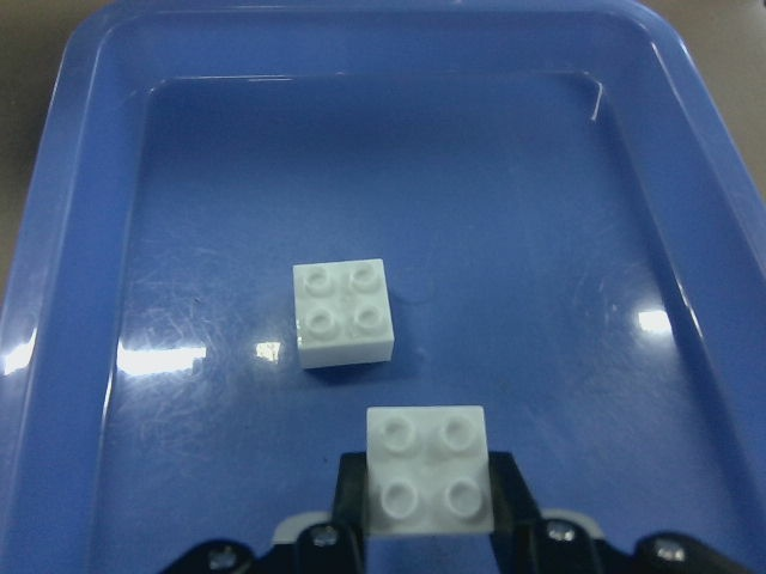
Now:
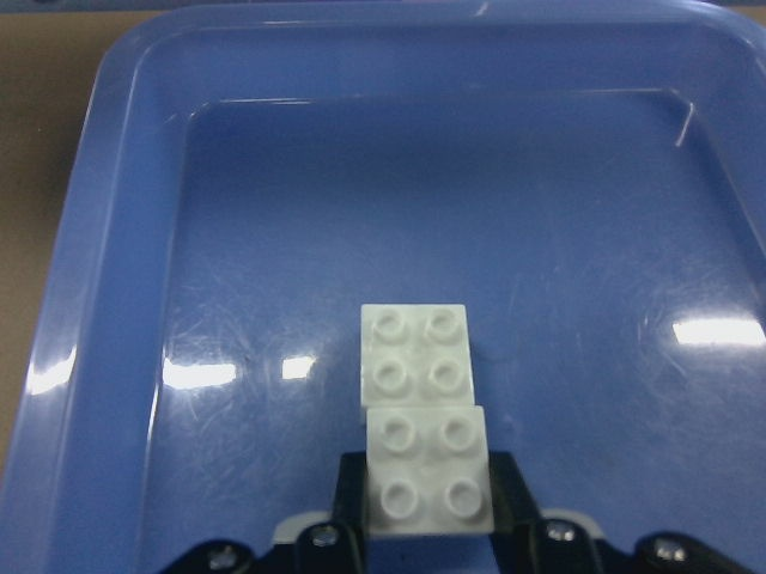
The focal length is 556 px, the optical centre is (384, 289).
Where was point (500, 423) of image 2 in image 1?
[413, 354]
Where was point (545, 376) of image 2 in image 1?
[455, 316]
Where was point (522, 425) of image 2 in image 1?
[433, 355]
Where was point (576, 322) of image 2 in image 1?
[485, 271]
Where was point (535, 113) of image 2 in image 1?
[462, 91]
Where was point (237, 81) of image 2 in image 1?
[192, 61]
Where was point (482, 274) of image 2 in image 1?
[407, 231]
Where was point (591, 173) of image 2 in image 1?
[508, 145]
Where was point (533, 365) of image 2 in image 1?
[445, 307]
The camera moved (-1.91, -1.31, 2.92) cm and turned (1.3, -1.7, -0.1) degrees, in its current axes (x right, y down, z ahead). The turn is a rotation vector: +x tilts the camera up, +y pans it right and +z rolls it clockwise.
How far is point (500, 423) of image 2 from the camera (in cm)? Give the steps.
In image 1: (413, 354)
Lens distortion: small
With the camera's turn undone = (413, 354) rotated by (-1.3, 1.7, 0.1) degrees = (430, 367)
Shift in x = 430 - 500 = -70 px
Pixels from centre = 430 - 384 = 46 px
Depth = (focal length * move right - pixels from centre * move ahead) / shift = (556 * (-1.91) - 46 * 2.92) / (-70) = (-1061.96 - 134.32) / (-70) = -1196.28 / (-70) = 17.1 cm
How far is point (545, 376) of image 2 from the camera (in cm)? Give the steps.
In image 1: (455, 316)
Lens distortion: small
With the camera's turn undone = (455, 316) rotated by (-1.3, 1.7, 0.1) degrees = (472, 329)
Shift in x = 472 - 545 = -73 px
Pixels from centre = 472 - 384 = 88 px
Depth = (focal length * move right - pixels from centre * move ahead) / shift = (556 * (-1.91) - 88 * 2.92) / (-73) = (-1061.96 - 256.96) / (-73) = -1318.92 / (-73) = 18.1 cm
